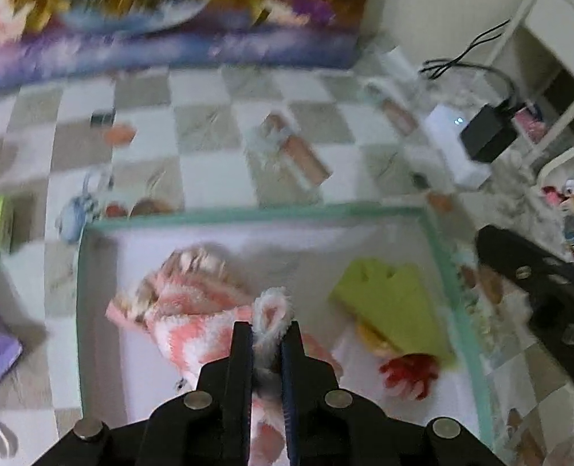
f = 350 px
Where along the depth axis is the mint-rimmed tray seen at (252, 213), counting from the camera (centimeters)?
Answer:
~26.4 centimeters
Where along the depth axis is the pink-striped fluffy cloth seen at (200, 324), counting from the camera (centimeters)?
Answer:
~15.2 centimeters
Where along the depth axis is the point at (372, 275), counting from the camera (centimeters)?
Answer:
~28.5 centimeters
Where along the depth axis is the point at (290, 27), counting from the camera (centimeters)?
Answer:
~37.5 centimeters
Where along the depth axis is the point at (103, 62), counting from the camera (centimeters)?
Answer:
~32.9 centimeters
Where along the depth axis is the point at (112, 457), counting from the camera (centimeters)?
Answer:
~5.7 centimeters
